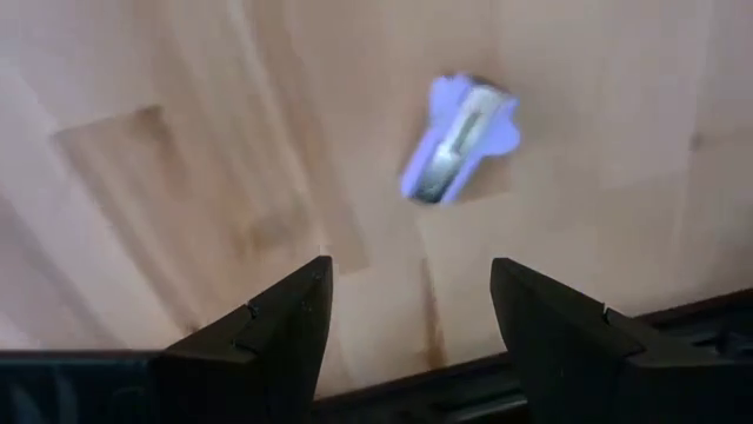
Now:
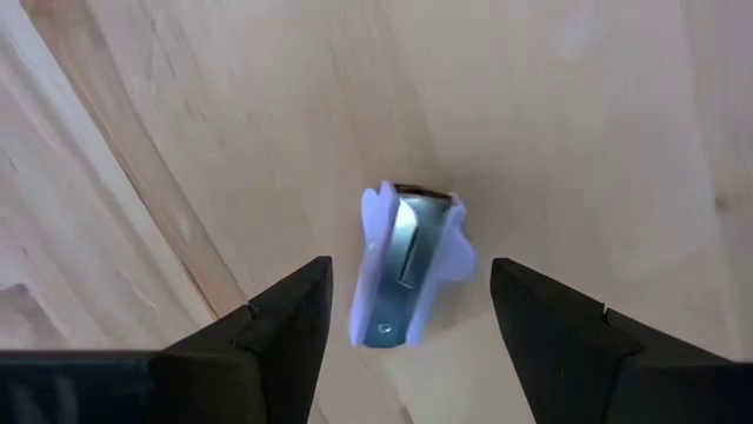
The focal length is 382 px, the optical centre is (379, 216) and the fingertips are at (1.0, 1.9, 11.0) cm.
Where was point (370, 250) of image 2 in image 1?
[433, 125]
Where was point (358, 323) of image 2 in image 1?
[409, 180]
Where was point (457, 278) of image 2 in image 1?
[499, 154]
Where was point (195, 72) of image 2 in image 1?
out of view
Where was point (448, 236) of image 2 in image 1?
[499, 121]
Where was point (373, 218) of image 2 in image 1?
[442, 99]
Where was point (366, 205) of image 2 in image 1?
[437, 90]
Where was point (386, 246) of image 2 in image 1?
[449, 122]
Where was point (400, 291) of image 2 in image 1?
[450, 160]
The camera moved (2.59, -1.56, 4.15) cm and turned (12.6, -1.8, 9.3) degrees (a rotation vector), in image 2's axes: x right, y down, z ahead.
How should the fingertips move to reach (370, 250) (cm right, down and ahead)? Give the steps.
In image 1: (433, 125)
Lens distortion: small
With the camera's turn undone = (433, 125) rotated by (-12.6, 1.8, -9.3) degrees = (435, 202)
Shift in x = 435 - 370 = 65 px
Pixels from centre = 435 - 379 = 56 px
Depth = (focal length * move right - pixels from centre * move ahead) / shift = (382 * 2.59 - 56 * 4.15) / 65 = (989.38 - 232.4) / 65 = 756.98 / 65 = 11.6 cm
Right of the camera = (x - centre x) * depth / focal length = (370 - 379) * 11.6 / 382 = -0.3 cm
Down from the camera = (y - centre y) * depth / focal length = (250 - 216) * 11.6 / 382 = 1.0 cm
Offset = (right, down, depth) - fingertips = (-0.3, 1.0, 11.6) - (1.0, 1.9, 11.0) = (-1.3, -0.9, 0.6) cm
Is that point where the fingertips would close? maybe
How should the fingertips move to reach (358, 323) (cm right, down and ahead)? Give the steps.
In image 1: (409, 180)
Lens distortion: small
With the camera's turn undone = (409, 180) rotated by (-12.6, 1.8, -9.3) degrees = (422, 259)
Shift in x = 422 - 358 = 64 px
Pixels from centre = 422 - 379 = 43 px
Depth = (focal length * move right - pixels from centre * move ahead) / shift = (382 * 2.59 - 43 * 4.15) / 64 = (989.38 - 178.45) / 64 = 810.93 / 64 = 12.7 cm
Right of the camera = (x - centre x) * depth / focal length = (358 - 379) * 12.7 / 382 = -0.7 cm
Down from the camera = (y - centre y) * depth / focal length = (323 - 216) * 12.7 / 382 = 3.6 cm
Offset = (right, down, depth) - fingertips = (-0.7, 3.6, 12.7) - (1.0, 1.9, 11.0) = (-1.7, 1.7, 1.7) cm
Is that point where the fingertips would close? no
